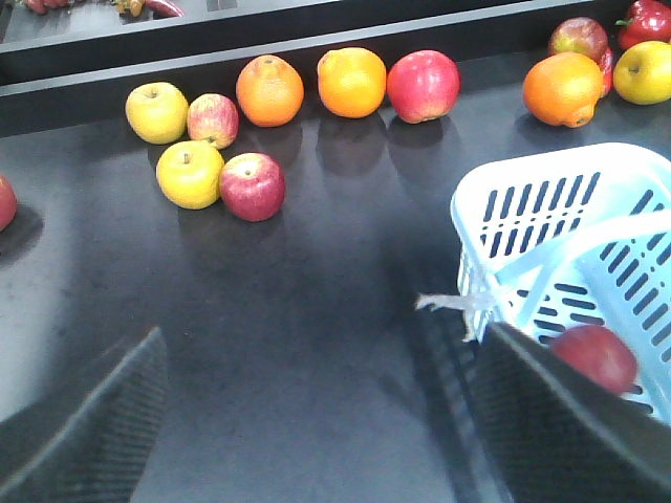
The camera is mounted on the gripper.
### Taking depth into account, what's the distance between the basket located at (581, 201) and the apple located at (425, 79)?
That's roughly 25.0 centimeters.

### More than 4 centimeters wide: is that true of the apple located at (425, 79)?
Yes

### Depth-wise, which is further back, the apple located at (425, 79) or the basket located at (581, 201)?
The more distant is the apple.

